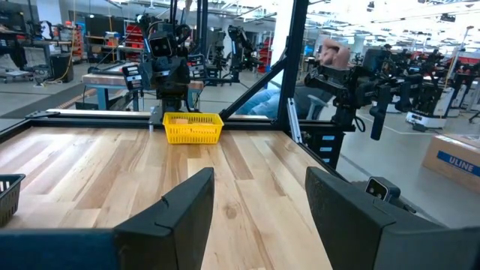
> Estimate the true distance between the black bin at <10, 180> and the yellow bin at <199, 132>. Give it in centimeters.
36.9 cm
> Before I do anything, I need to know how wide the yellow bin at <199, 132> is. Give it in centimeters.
14.1 cm
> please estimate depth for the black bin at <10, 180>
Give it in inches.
13.1 in
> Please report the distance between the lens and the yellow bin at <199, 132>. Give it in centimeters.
62.7 cm
